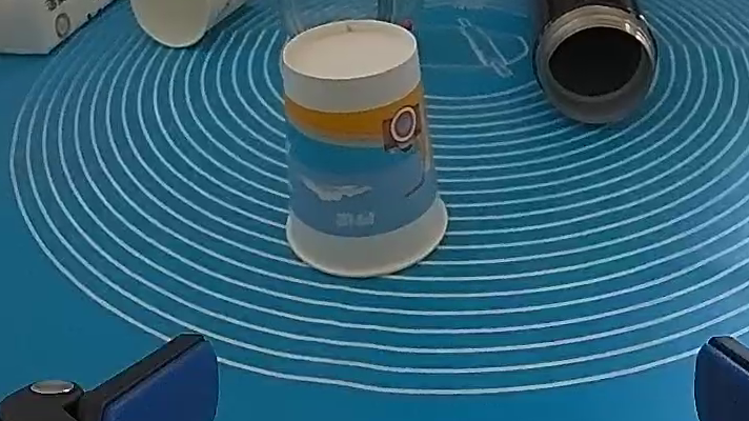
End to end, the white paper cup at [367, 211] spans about 10 centimetres.
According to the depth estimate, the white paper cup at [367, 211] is 30 centimetres from the camera.
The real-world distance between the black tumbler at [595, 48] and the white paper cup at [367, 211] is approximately 17 centimetres.
